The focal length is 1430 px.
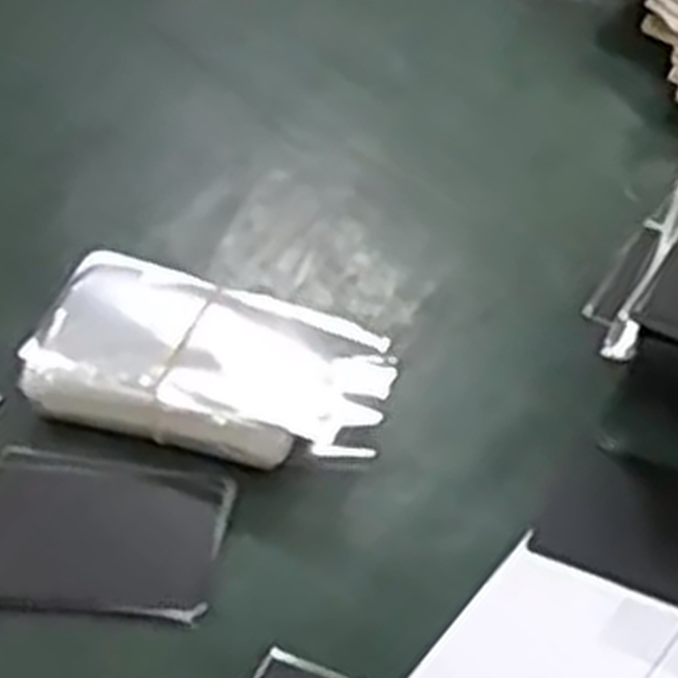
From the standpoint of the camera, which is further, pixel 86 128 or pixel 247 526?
pixel 86 128

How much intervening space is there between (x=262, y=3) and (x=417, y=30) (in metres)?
0.084

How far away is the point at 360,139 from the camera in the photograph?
624mm

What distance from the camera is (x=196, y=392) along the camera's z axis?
1.709ft

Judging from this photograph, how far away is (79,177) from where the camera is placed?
0.631 m

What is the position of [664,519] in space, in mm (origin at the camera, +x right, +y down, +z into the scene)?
(113, 63, 498)

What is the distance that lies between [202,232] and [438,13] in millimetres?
191

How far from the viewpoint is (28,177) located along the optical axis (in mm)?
629

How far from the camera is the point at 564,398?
1.732ft

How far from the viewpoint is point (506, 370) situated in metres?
0.539

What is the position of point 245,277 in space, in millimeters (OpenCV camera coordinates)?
(-37, -25, 571)

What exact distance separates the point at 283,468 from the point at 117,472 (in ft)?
0.196

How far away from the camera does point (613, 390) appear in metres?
0.529

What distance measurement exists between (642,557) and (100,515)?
0.616ft

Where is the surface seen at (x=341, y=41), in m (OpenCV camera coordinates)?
(0.001, -0.141, 0.676)

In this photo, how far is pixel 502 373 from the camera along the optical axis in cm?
53.8

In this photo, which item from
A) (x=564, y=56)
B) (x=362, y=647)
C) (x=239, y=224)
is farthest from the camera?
(x=564, y=56)

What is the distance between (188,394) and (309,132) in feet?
0.525

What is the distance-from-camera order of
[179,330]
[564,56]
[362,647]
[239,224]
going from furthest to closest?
[564,56]
[239,224]
[179,330]
[362,647]

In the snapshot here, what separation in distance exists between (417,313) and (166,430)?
11.2cm

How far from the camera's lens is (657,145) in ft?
2.088

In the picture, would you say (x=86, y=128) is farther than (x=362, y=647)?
Yes

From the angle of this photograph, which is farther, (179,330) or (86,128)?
(86,128)
